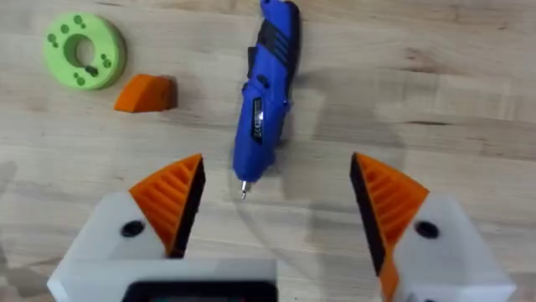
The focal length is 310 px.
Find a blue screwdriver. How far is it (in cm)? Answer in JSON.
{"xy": [274, 54], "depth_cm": 32.6}
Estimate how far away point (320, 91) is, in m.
0.37
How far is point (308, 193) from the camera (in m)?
0.38
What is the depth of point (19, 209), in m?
0.41
